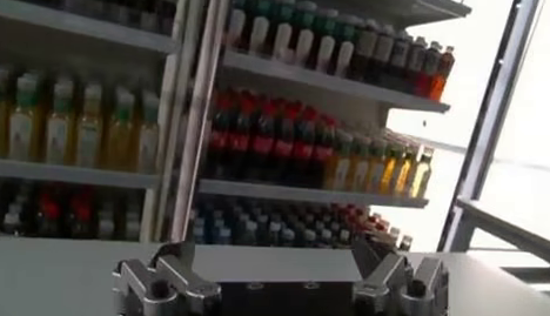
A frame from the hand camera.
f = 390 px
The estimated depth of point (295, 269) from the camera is 1.8 feet.
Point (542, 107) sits 8.4 feet from the camera.
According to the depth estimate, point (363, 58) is 4.2 feet from the camera.
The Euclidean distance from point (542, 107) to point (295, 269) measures 8.8 feet.
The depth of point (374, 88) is 4.2 feet.
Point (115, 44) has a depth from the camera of 4.0 feet.
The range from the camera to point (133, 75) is 4.2 feet.
